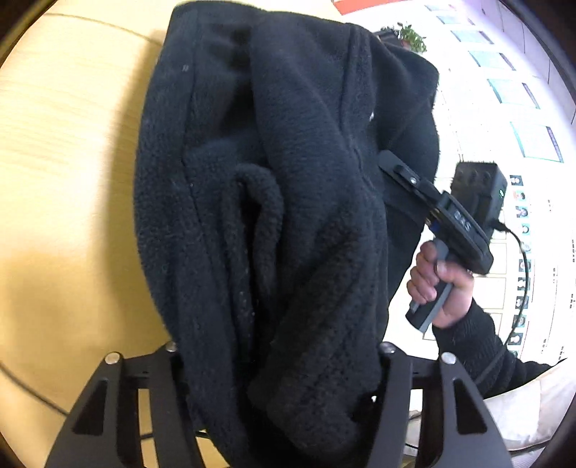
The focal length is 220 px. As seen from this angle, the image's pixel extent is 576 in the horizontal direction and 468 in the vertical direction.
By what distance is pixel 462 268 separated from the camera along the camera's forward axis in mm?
180

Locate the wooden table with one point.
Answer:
[64,151]

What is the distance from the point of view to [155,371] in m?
0.059

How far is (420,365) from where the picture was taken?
6.5cm

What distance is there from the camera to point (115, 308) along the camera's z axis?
12.8 cm

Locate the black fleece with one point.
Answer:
(273,223)
